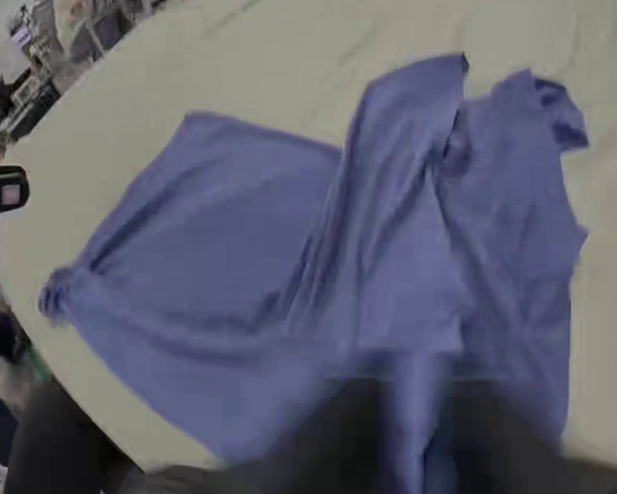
Seen from the camera, point x=192, y=361 lies at a depth of 29.0 cm.
Measured from the camera, point x=224, y=68 is 57.2 cm away.
Of point x=574, y=305 and point x=265, y=124, the more remote from the camera is point x=265, y=124.
Taking point x=593, y=230 as the reference, point x=525, y=78 is farther away by 8.5 cm.
Along the camera's viewing axis, point x=345, y=235 is 29.2 cm out.
The vector from point x=345, y=235 to point x=525, y=78 has a length of 28.3 cm.
